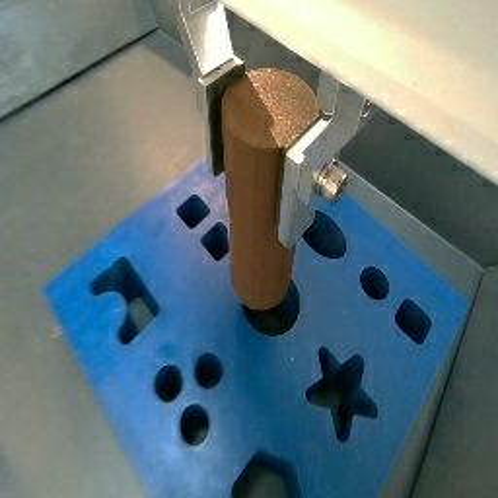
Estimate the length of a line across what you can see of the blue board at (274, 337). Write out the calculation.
Real span ~ 23.2 cm
Endpoints: (128, 458), (395, 238)
Apparent span = sqrt((395 - 128)**2 + (458 - 238)**2) = 346 px
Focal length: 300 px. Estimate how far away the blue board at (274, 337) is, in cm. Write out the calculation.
Depth = focal length * real span / apparent span = 300 * 23.2 / 346 = 20.1 cm
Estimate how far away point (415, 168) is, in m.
0.31
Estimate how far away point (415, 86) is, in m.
0.07
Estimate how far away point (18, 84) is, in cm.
38.3
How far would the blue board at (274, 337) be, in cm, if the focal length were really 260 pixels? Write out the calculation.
Depth = focal length * real span / apparent span = 260 * 23.2 / 346 = 17.4 cm
